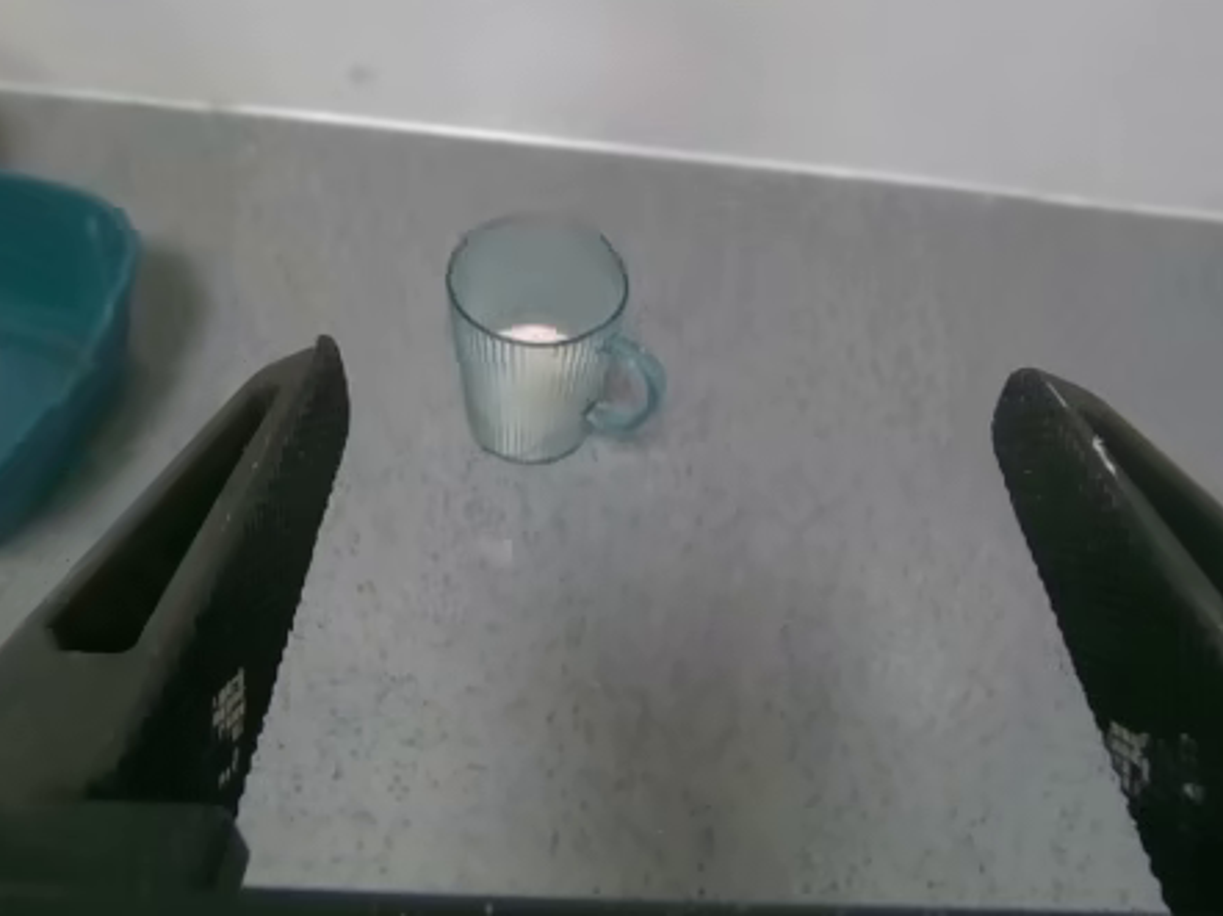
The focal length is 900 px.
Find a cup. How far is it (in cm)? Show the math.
Position in the image: (535, 269)
Opposite edges: (507, 220), (581, 440)
Span in the image = √((581 - 507)² + (440 - 220)²) = 232 px
True span ≈ 11.9 cm
Depth = focal length × true span / span in the image = 900 × 11.9 / 232 = 46.2 cm
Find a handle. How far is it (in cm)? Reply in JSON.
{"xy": [615, 419], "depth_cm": 49.6}
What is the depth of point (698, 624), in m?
0.442
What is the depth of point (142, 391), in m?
0.492
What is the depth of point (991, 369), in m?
0.557
